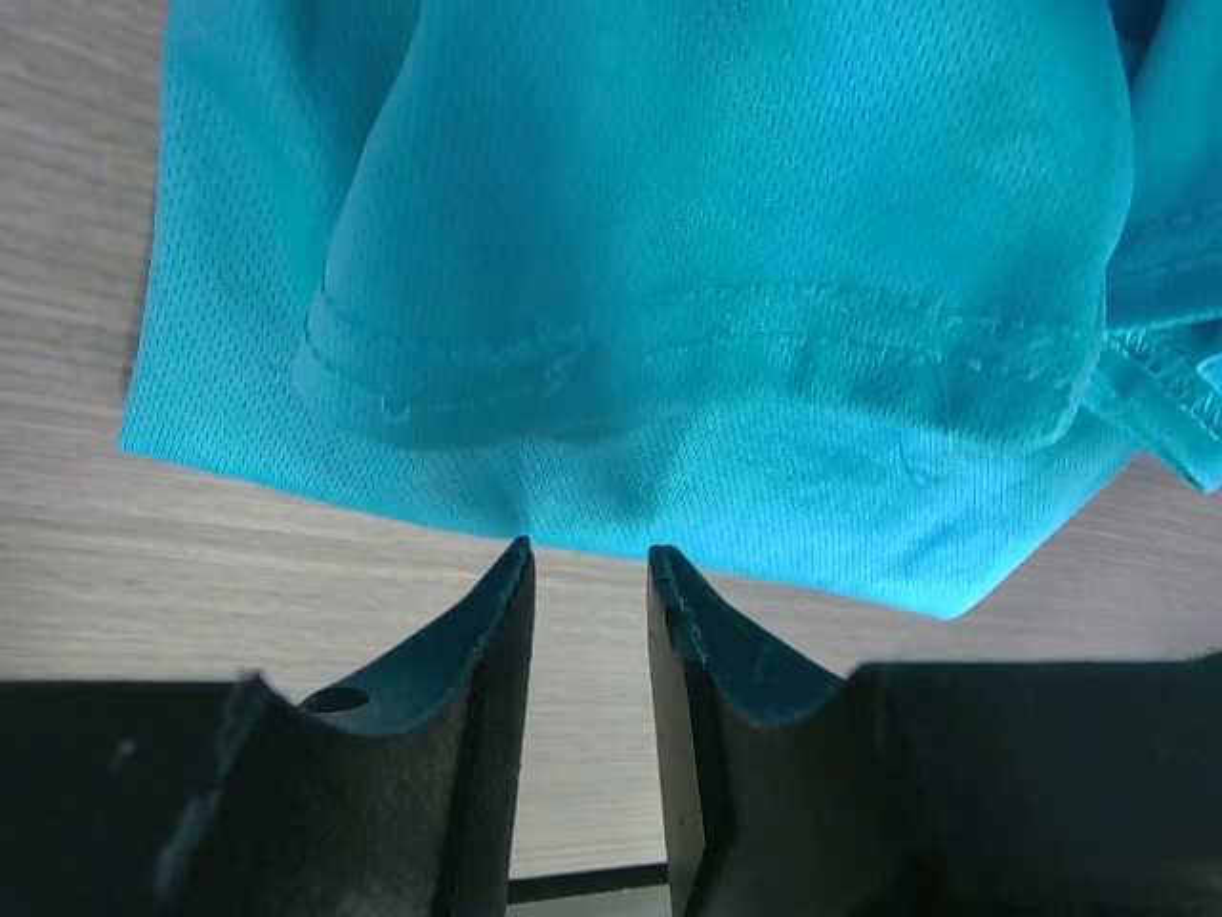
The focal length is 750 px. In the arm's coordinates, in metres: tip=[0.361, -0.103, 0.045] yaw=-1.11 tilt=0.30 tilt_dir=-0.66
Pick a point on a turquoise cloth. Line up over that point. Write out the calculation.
Turquoise cloth: pixel (812, 295)
Going straight down, the gripper lands at: (581, 513)
Offset right in the picture ~ 0.031 m
Offset up in the picture ~ 0.060 m
Picture right, in the arm's axes = (cos(yaw), sin(yaw)) = (cos(-1.11), sin(-1.11)) = (0.445, -0.896)
Picture up, in the arm's axes = (-sin(yaw), cos(yaw)) = (0.896, 0.445)
Move = offset right * picture right + offset up * picture up = 0.031 * (0.445, -0.896) + 0.060 * (0.896, 0.445) = (0.068, -0.001) m
Target = tip + move = (0.361, -0.103) + (0.068, -0.001) = (0.429, -0.104) m
Distance to move = sqrt(0.068**2 + (-0.001)**2) = 0.068 m
Lined up before moving (within 0.02 m)? 0.068 >= 0.02, so no
